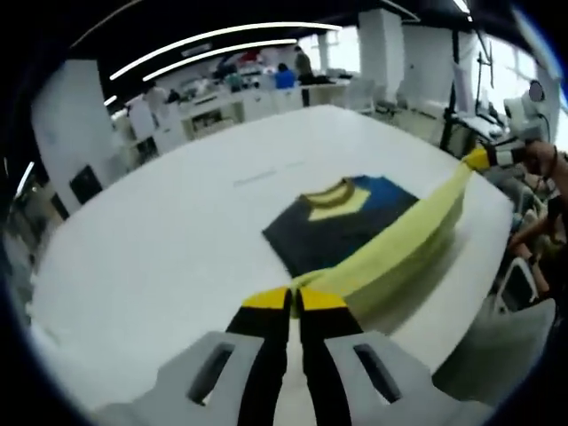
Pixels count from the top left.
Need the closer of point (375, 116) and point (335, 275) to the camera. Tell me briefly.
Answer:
Point (335, 275), by the look of it.
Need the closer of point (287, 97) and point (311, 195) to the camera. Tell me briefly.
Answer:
Point (311, 195), by the look of it.
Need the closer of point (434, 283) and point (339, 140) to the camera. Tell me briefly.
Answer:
Point (434, 283), by the look of it.
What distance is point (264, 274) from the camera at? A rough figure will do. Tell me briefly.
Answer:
I'd estimate 0.29 m.
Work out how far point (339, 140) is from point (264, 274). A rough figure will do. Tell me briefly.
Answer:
Roughly 0.54 m.
